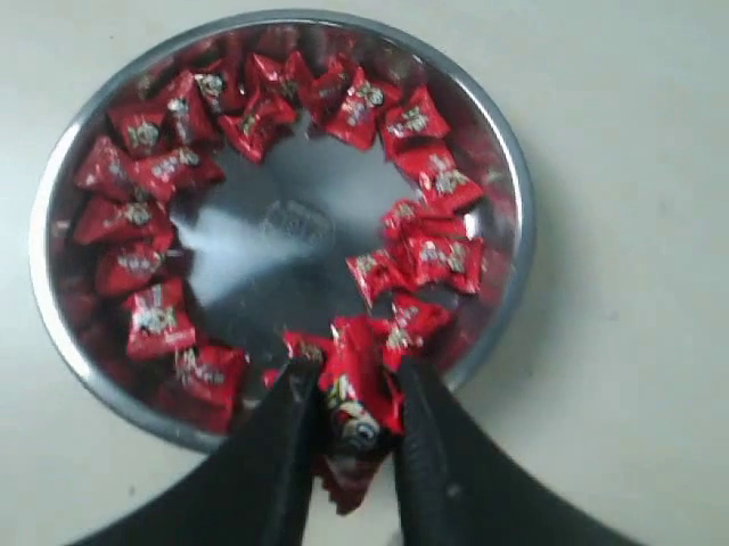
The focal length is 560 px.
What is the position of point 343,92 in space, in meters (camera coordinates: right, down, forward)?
(-0.011, -0.084, 0.304)

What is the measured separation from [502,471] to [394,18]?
317 mm

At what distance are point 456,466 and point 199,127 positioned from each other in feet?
0.861

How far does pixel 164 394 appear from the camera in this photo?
9.92 inches

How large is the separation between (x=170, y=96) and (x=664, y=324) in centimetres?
27.8

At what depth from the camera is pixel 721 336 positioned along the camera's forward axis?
0.283m

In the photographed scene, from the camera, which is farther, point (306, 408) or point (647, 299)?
point (647, 299)

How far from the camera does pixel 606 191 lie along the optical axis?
307 millimetres

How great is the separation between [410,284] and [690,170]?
17.3 centimetres

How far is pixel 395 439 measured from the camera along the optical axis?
0.275 feet

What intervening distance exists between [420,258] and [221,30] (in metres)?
0.156

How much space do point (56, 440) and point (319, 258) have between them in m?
0.149

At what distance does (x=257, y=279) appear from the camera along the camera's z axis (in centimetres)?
28.7

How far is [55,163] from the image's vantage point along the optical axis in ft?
0.866

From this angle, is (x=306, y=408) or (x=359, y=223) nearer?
(x=306, y=408)

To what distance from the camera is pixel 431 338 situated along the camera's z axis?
0.265m

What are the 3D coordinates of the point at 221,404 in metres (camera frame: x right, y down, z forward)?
(-0.064, 0.071, 0.255)

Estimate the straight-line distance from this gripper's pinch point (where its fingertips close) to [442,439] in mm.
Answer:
43

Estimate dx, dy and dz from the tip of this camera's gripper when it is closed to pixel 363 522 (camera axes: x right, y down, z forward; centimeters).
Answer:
(0.1, 9.0, 13.1)

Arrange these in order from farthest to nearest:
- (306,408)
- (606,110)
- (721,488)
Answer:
(606,110) → (721,488) → (306,408)

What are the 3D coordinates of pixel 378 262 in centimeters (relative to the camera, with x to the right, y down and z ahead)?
(0.7, 0.7, 27.5)

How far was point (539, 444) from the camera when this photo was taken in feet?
0.871

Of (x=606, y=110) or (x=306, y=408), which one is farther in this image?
(x=606, y=110)

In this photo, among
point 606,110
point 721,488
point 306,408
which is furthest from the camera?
point 606,110

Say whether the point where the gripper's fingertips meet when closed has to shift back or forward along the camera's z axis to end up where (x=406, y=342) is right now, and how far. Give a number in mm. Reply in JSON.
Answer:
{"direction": "forward", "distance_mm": 136}

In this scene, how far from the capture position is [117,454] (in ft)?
0.861

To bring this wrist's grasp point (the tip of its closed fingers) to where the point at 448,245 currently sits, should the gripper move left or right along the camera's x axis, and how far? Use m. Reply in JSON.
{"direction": "right", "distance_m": 0.043}
